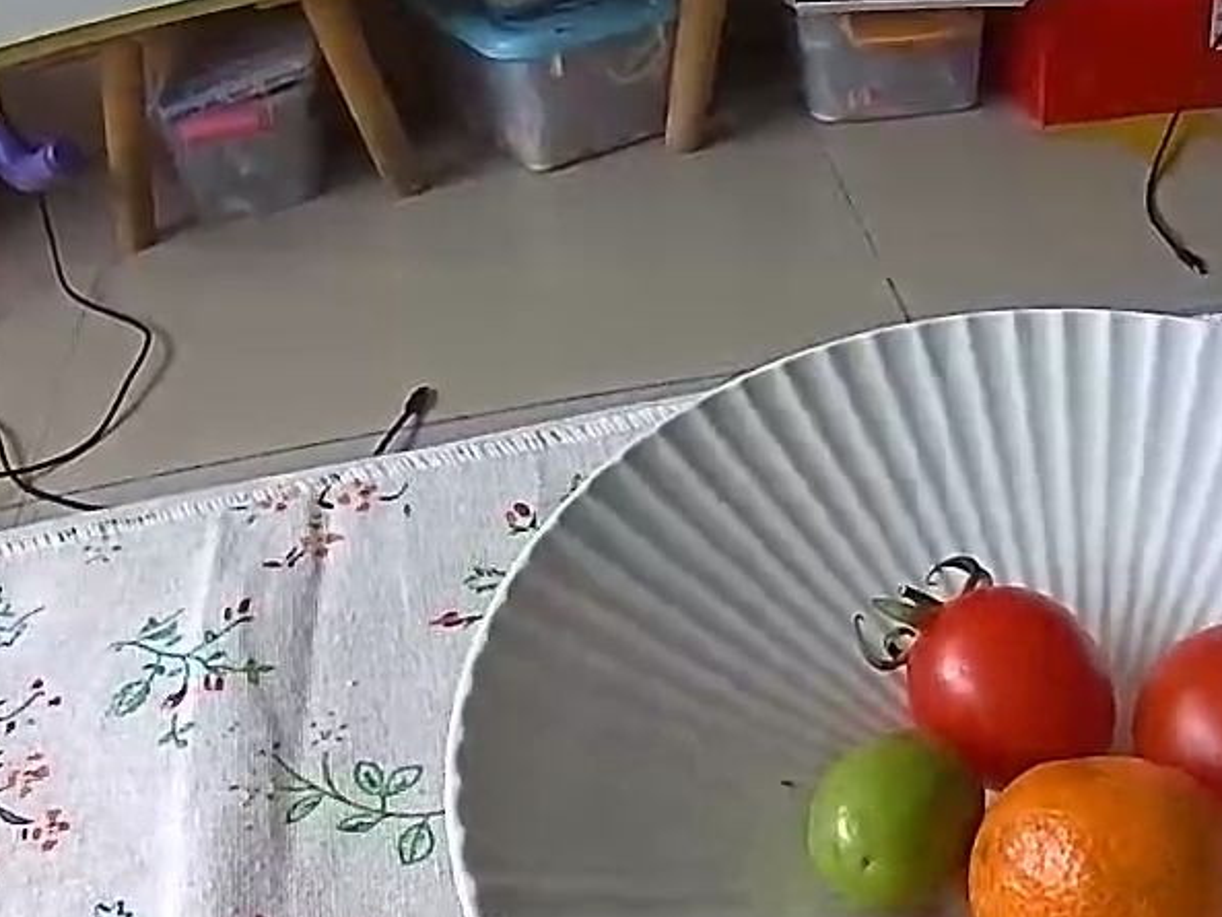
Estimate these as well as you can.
Question: Looking from the camera, on which side of the orange at (1105, 874) would you fail to find the green fruit at (899, 808), left or right?
Answer: right

Question: If I put my fingers on the right side of the orange at (1105, 874), from the camera's view, are they between the orange at (1105, 874) and the green fruit at (899, 808)?
Answer: no

